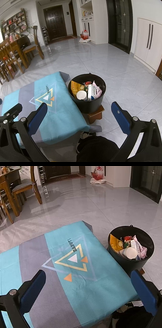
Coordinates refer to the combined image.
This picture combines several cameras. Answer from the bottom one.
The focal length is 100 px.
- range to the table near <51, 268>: 16.4 inches
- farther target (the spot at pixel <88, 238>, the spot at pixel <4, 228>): the spot at pixel <4, 228>
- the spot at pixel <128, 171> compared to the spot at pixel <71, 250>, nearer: the spot at pixel <71, 250>
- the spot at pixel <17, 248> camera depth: 20.0 inches
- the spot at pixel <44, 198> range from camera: 71.5 inches
